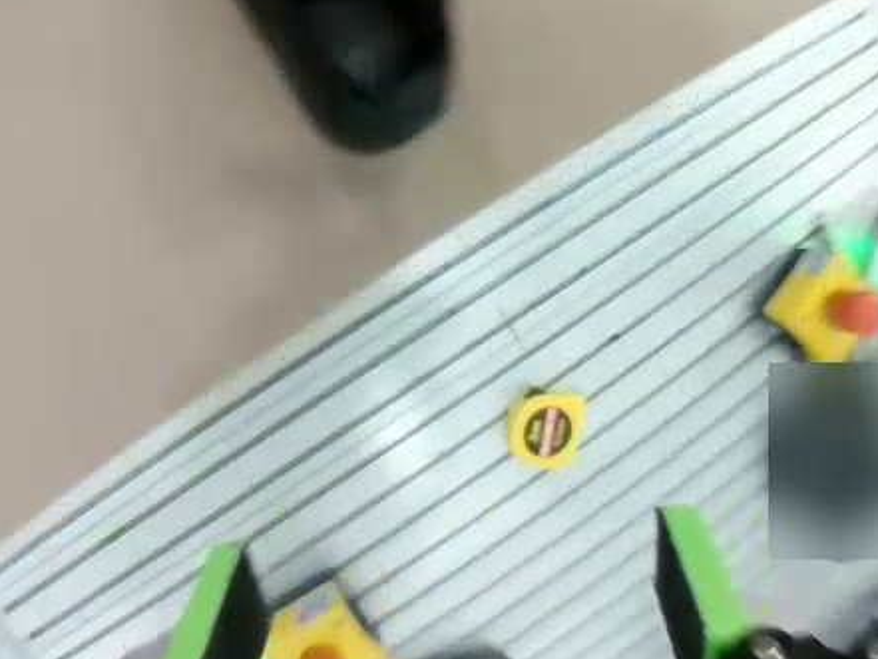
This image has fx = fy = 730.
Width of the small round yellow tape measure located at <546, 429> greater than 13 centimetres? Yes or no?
no
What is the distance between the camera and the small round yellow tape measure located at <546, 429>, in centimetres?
~53.8 centimetres
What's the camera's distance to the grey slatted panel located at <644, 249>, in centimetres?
~55.7 centimetres
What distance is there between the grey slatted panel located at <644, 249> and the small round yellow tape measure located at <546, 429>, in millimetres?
~162 millimetres
